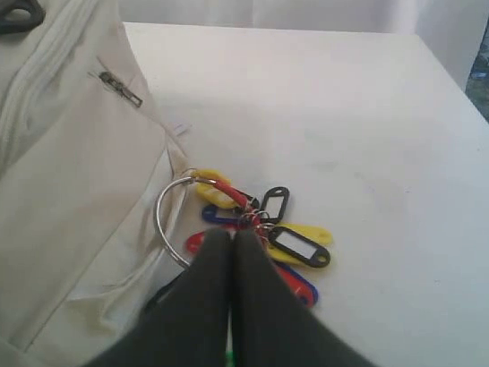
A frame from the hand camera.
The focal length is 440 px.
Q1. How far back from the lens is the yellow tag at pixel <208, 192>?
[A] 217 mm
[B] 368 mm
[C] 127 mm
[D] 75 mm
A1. B

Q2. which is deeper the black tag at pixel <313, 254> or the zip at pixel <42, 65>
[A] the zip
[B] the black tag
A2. B

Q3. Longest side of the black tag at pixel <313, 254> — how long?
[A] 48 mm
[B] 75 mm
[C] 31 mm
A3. A

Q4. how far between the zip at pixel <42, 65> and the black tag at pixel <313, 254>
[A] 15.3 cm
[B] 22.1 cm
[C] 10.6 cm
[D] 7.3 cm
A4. B

